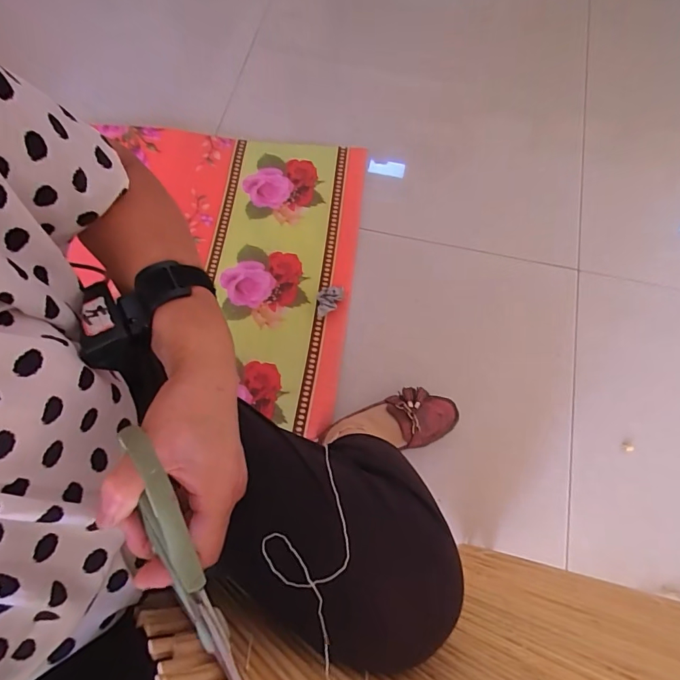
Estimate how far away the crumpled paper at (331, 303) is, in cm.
82.6
